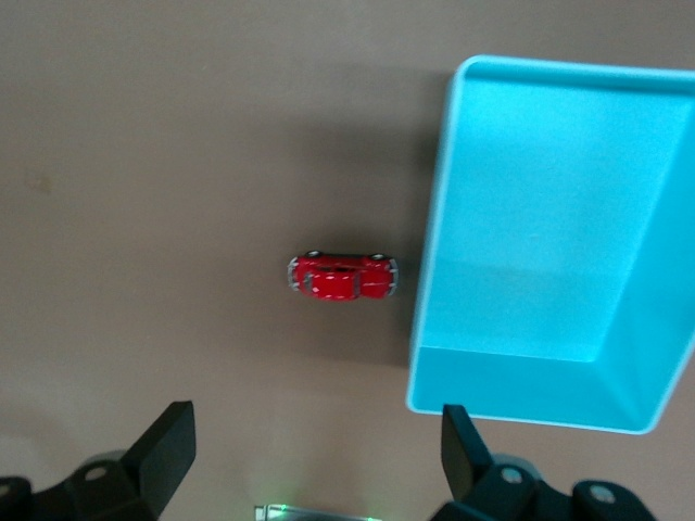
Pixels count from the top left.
Using depth, how far is the empty box at x=542, y=327 from the toy at x=342, y=278? Tell me briefly.
=> Approximately 23.3 centimetres.
How far should the jaws open to grab the toy? Tell me briefly.
=> Around 4.8 centimetres across.
camera to the empty box distance pls
Tell me briefly.
=> I'd estimate 46.7 centimetres.
